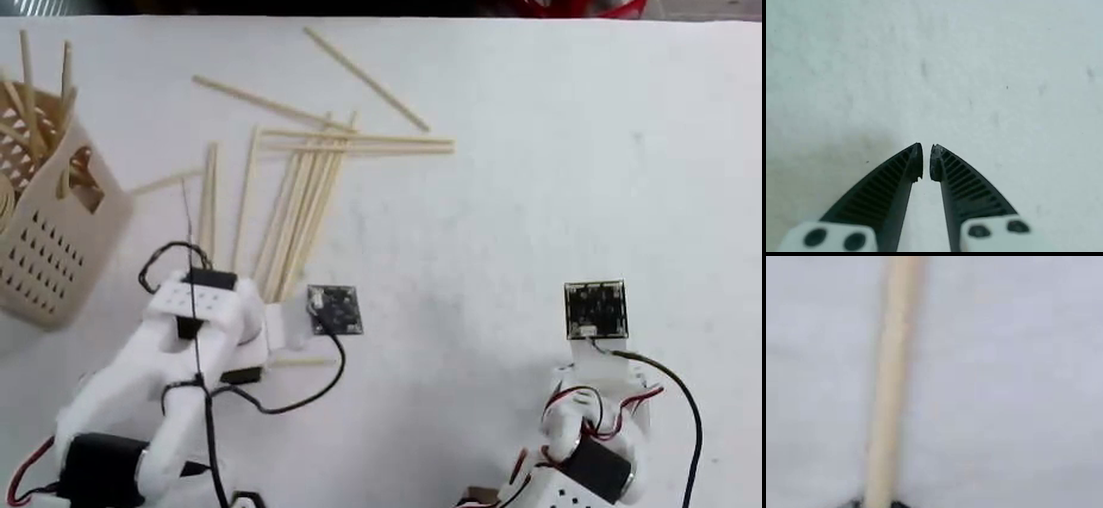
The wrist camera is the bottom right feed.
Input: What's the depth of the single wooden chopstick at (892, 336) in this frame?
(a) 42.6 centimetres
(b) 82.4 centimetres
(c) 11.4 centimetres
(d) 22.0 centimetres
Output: c
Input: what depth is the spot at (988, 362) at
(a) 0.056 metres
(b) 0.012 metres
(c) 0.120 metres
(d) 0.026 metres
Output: c
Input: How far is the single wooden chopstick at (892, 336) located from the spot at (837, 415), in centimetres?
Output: 2.1 centimetres.
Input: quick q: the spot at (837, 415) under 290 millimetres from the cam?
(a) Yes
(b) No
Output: a
